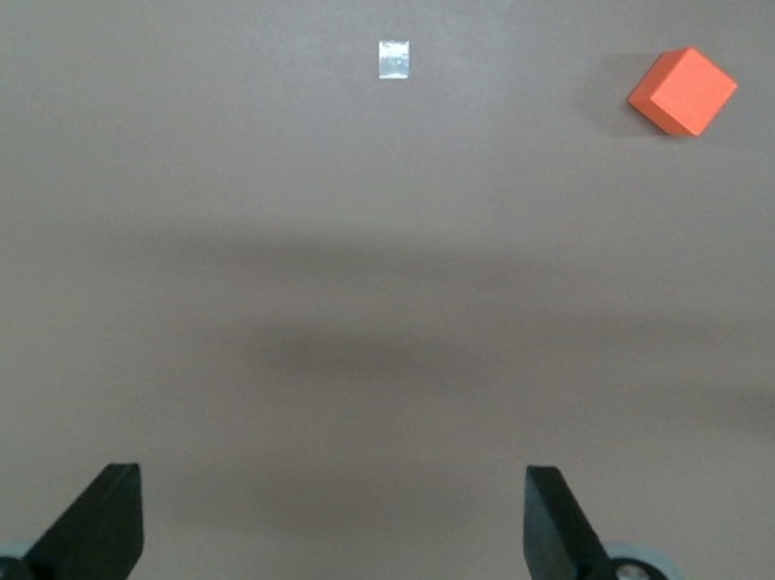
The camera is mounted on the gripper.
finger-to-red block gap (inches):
17.4
